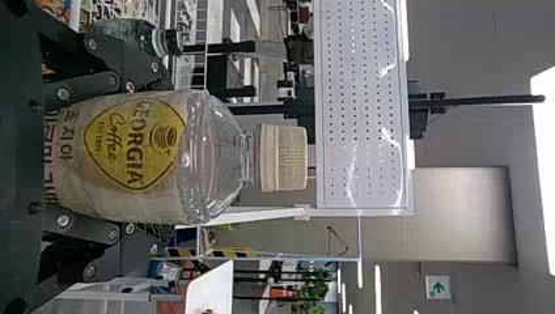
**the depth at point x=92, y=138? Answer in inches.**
About 3.8 inches.

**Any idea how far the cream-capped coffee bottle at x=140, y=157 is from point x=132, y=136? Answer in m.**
About 0.008 metres.

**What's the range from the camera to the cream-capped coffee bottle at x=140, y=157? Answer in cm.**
About 9.4 centimetres.

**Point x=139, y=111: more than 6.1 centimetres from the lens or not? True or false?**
True.

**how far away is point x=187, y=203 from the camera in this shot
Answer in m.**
About 0.099 metres.

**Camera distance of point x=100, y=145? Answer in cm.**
About 9.5 centimetres.

